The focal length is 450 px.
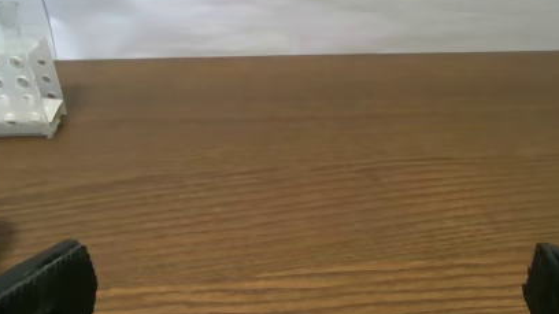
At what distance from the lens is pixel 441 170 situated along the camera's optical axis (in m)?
0.419

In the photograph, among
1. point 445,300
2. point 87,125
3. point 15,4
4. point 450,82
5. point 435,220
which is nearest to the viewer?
point 445,300

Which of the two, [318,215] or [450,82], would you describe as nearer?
[318,215]

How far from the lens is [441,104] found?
526 mm

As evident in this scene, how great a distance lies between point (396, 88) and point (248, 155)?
0.758 feet

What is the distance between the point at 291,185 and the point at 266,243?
0.232 feet

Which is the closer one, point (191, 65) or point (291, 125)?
point (291, 125)

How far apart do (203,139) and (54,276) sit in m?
0.371

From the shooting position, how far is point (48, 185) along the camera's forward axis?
0.396 meters

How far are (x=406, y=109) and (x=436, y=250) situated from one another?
0.721 feet

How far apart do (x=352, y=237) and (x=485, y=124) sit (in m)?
0.246

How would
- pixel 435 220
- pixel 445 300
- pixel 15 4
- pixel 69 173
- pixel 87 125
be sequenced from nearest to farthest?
pixel 445 300 < pixel 435 220 < pixel 69 173 < pixel 87 125 < pixel 15 4

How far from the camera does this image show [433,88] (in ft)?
1.835

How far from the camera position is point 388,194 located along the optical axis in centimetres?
39.0

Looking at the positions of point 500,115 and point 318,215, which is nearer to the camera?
point 318,215

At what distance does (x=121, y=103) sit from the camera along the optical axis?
512 mm

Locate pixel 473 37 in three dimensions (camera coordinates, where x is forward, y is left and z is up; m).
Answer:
(0.650, -0.293, 0.180)

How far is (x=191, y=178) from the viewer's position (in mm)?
406

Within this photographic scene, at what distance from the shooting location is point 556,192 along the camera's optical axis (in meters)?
0.394

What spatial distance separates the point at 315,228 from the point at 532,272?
0.265m

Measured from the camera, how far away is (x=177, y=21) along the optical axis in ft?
1.931

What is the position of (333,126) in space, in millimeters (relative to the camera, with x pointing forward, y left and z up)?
(481, -59, 33)

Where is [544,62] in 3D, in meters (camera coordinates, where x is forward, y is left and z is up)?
(0.638, -0.397, 0.141)
